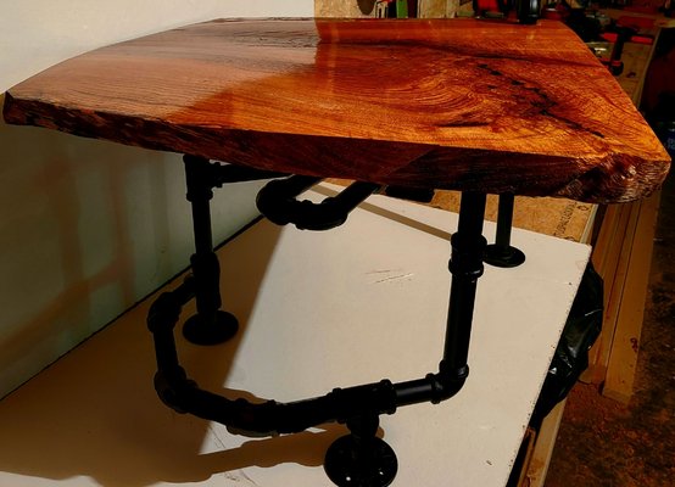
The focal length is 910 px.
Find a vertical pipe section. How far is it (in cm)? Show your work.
Pixel: (463, 283)
Edge pixels: (453, 375), (473, 192)
Size in the image = sqrt((473 - 453)**2 + (375 - 192)**2) = 184 px
True size ~ 22.3 cm
Distance = focal length * true size / size in the image = 910 * 22.3 / 184 = 110.3 cm
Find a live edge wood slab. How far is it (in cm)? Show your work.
Pixel: (364, 102)
Edge pixels: (14, 88), (647, 127)
Size in the image = sqrt((647 - 14)**2 + (127 - 88)**2) = 634 px
True size ~ 69.2 cm
Distance = focal length * true size / size in the image = 910 * 69.2 / 634 = 99.3 cm
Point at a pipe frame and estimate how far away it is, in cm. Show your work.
Pixel: (335, 398)
Edge pixels: (162, 401), (472, 313)
Size in the image = sqrt((472 - 162)**2 + (401 - 313)**2) = 322 px
True size ~ 42.2 cm
Distance = focal length * true size / size in the image = 910 * 42.2 / 322 = 119.3 cm
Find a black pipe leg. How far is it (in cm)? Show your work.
Pixel: (205, 263)
Edge pixels: (193, 156), (212, 343)
Size in the image = sqrt((212 - 193)**2 + (343 - 156)**2) = 188 px
True size ~ 30.3 cm
Distance = focal length * true size / size in the image = 910 * 30.3 / 188 = 146.7 cm
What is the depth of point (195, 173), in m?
1.362
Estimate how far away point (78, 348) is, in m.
1.490
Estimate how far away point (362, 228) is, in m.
1.889
